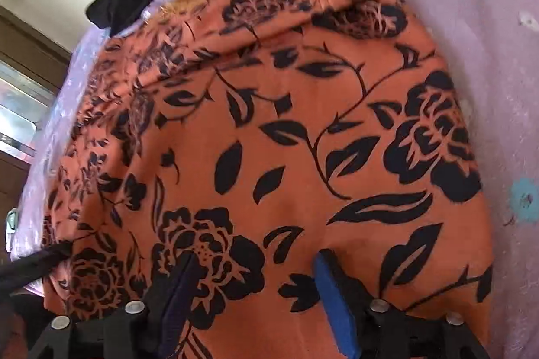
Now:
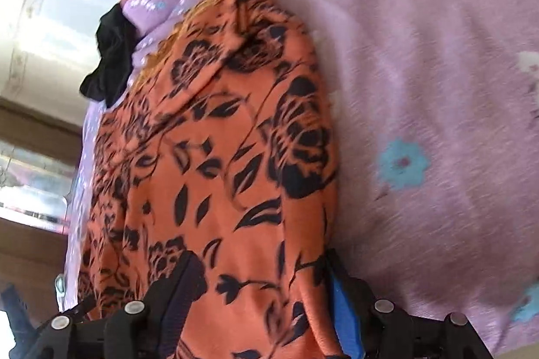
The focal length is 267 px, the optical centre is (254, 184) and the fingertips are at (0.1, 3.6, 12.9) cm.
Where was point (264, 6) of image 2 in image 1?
out of view
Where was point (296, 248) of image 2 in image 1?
[459, 260]
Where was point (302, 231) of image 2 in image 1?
[469, 242]
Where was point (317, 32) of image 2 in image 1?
[431, 31]
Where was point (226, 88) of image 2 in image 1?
[326, 45]
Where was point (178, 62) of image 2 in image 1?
out of view
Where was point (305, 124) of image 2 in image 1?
[455, 120]
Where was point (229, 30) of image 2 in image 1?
out of view
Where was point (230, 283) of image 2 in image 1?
[307, 287]
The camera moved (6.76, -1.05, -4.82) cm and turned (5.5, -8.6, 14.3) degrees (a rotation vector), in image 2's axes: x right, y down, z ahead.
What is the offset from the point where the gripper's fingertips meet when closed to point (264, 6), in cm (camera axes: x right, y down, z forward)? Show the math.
In image 1: out of view, so can't triangulate
Estimated depth ≈ 20.9 cm
Right of the camera ≈ 0.9 cm
Down from the camera ≈ -16.7 cm
Offset = (right, down, depth) - fingertips = (0.9, -16.7, 20.9) - (0.1, 3.6, 12.9) = (0.8, -20.3, 8.0) cm
Would the fingertips close on that exact spot? no
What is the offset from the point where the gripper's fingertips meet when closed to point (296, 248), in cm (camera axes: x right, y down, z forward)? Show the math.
In image 1: (459, 260)
Lens distortion: too large to triangulate
Estimated depth ≈ 11.1 cm
Right of the camera = (x - centre x) * depth / focal length = (296 - 254) * 11.1 / 267 = 1.7 cm
Down from the camera = (y - centre y) * depth / focal length = (248 - 184) * 11.1 / 267 = 2.7 cm
Offset = (right, down, depth) - fingertips = (1.7, 2.7, 11.1) - (0.1, 3.6, 12.9) = (1.6, -0.9, -1.8) cm
Would the fingertips close on that exact spot? maybe
